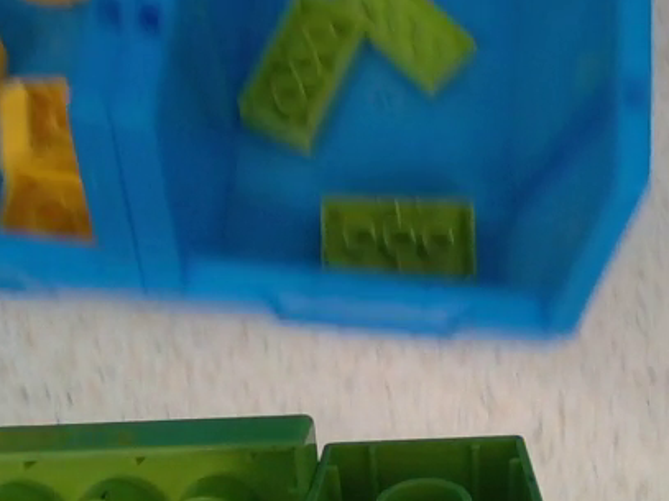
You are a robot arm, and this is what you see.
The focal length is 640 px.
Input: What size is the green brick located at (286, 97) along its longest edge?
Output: 2.7in
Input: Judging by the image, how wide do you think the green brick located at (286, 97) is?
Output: 1.4in
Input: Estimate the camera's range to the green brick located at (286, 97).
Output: 10.9in
